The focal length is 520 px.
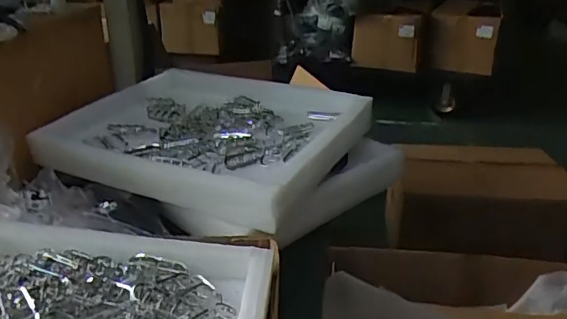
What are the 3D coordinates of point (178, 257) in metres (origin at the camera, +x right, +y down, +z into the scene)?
(-0.093, 0.088, 0.467)

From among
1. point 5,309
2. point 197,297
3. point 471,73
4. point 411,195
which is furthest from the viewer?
point 471,73

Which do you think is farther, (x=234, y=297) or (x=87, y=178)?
(x=87, y=178)

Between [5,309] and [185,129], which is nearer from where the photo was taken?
[5,309]

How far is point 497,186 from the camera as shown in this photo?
1520 millimetres

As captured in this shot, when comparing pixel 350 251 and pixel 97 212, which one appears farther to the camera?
pixel 350 251

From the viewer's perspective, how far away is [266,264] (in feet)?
1.503

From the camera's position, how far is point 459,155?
169.8cm

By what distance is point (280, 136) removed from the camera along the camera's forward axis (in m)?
0.646

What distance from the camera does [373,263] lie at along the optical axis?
3.723ft

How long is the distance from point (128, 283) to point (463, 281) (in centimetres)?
89.4

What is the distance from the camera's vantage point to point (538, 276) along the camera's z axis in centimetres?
110.4

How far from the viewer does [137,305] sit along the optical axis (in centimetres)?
40.8

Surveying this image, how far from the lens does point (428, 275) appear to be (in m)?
1.139

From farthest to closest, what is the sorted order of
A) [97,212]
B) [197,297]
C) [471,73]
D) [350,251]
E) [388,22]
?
[471,73], [388,22], [350,251], [97,212], [197,297]

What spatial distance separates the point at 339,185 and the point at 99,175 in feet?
0.924

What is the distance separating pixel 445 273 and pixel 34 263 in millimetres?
913

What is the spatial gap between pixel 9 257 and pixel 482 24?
219.2cm

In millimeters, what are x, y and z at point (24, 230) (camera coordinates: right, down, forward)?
(-236, 64, 477)

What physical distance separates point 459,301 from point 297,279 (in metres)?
0.361

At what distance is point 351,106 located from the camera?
694 millimetres

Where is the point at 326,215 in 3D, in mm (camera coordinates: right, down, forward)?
(51, 66, 622)

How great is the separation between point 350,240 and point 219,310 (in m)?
1.085
